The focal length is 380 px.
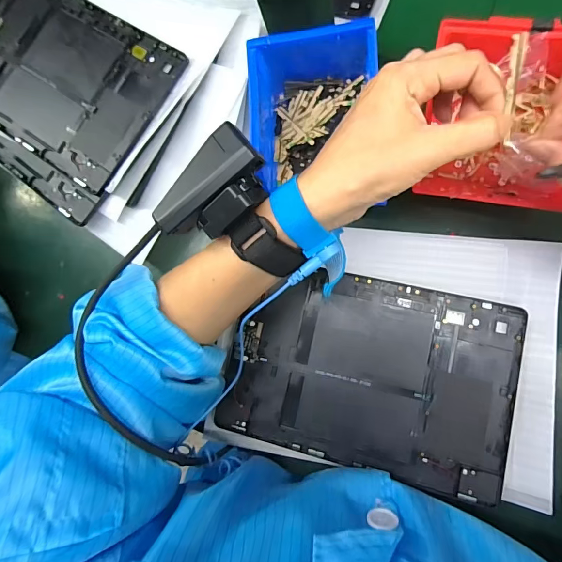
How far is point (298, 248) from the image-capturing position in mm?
227

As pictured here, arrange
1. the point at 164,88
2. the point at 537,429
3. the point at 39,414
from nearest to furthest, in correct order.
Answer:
1. the point at 39,414
2. the point at 537,429
3. the point at 164,88

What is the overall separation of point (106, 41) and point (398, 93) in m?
0.323

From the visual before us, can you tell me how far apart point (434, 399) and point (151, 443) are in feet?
0.702

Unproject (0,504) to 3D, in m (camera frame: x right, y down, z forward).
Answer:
(-0.129, 0.103, 0.192)

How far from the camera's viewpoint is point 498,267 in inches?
11.82

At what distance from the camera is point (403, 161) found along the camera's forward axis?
7.28 inches

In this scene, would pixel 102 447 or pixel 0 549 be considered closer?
pixel 0 549

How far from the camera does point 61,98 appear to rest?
14.58 inches

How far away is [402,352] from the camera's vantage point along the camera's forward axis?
318 mm

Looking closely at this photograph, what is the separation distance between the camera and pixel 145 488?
0.221 m

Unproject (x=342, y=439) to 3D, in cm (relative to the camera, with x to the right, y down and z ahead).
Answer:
(5.3, 13.2, 32.3)

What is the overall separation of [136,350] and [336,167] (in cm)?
16.0

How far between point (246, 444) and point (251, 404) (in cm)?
3.7

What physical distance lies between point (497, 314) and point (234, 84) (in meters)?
0.312

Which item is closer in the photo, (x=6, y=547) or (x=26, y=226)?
(x=6, y=547)

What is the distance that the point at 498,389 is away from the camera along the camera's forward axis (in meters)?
0.297

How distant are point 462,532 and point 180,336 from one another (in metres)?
0.221

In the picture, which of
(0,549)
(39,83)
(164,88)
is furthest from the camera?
(39,83)

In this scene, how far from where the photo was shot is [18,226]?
0.439 m

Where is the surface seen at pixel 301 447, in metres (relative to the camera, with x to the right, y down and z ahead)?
(0.018, 0.141, 0.329)

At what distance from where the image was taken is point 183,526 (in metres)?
0.204
